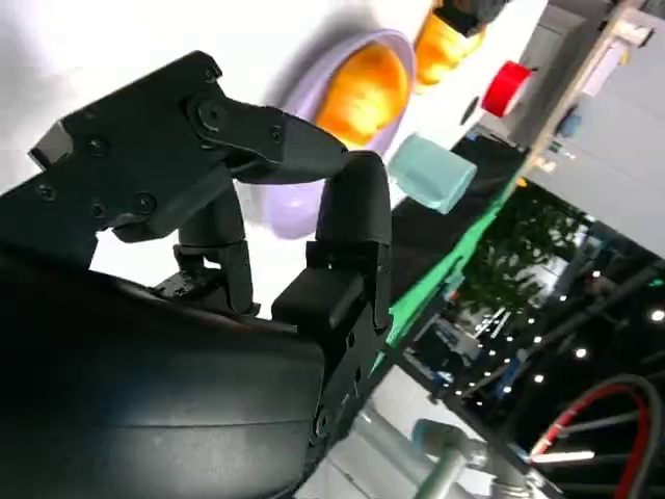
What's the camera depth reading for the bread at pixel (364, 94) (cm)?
30
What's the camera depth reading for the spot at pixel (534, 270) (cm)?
444
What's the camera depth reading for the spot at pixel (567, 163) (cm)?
252
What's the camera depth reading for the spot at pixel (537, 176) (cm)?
273
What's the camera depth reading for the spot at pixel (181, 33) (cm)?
20
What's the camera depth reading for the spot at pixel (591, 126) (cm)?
227
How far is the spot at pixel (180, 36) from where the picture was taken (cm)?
20
